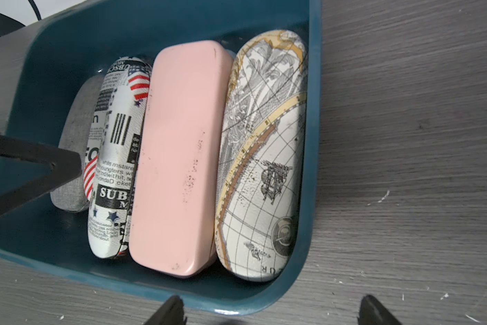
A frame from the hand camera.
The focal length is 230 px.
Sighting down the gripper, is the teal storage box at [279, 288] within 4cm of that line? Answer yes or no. Yes
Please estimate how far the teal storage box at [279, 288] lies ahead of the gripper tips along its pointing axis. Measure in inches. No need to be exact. 1in
